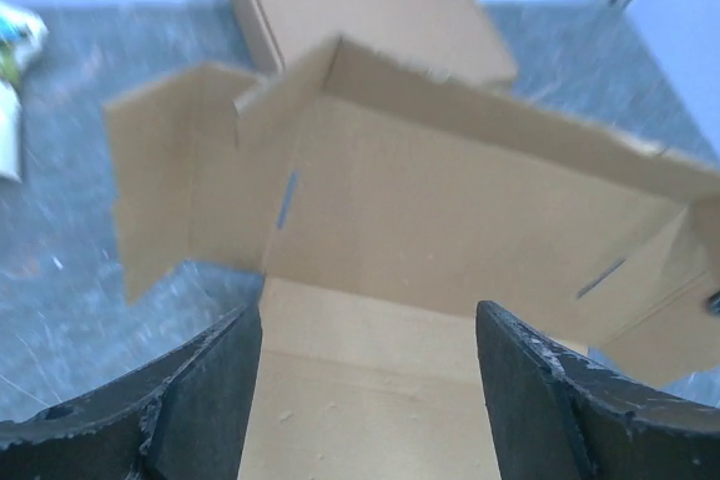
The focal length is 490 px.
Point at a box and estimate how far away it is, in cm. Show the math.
Location: (409, 8)
Edges: (233, 6), (491, 23)
Span in the image = √((491 - 233)² + (23 - 6)²) = 259 px
True span ≈ 27.9 cm
Distance from the camera = focal length · true span / span in the image = 490 · 27.9 / 259 = 52.8 cm
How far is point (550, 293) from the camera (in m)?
0.418
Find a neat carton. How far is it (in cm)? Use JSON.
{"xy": [396, 195], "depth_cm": 33.3}
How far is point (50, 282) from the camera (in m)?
0.363
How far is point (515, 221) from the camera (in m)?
0.351
